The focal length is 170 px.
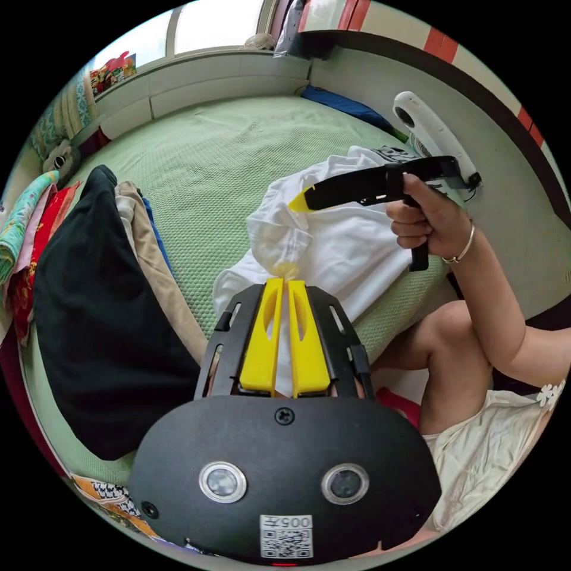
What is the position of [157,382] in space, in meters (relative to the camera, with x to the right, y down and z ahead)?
(-0.145, 0.103, 0.132)

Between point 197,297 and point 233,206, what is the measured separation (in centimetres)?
19.2

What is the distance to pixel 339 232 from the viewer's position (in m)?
0.282

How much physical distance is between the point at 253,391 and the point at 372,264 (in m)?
0.290

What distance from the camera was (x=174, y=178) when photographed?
1.017 feet

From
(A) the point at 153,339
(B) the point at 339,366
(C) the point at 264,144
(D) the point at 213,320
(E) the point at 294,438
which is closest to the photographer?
(E) the point at 294,438

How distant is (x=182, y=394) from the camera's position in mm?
148

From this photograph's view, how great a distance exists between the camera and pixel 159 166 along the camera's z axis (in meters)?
0.322

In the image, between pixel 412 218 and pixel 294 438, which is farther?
pixel 412 218

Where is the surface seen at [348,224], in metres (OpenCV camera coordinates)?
(0.115, -0.123, 0.291)

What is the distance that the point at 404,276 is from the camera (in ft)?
0.998

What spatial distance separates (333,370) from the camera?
0.067 m

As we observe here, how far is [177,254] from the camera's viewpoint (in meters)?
0.248

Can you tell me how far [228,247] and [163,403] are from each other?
0.827ft

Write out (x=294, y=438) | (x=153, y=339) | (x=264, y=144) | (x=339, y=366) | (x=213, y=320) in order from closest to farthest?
(x=294, y=438)
(x=339, y=366)
(x=153, y=339)
(x=213, y=320)
(x=264, y=144)

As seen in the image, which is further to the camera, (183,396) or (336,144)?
(336,144)

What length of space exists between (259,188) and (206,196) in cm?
11.9

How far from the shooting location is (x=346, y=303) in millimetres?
264

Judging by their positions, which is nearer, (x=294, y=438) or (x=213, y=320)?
(x=294, y=438)

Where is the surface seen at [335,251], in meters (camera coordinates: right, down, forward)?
(0.081, -0.065, 0.271)

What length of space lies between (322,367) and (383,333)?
0.836ft

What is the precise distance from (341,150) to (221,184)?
440 millimetres

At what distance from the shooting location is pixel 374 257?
11.12 inches
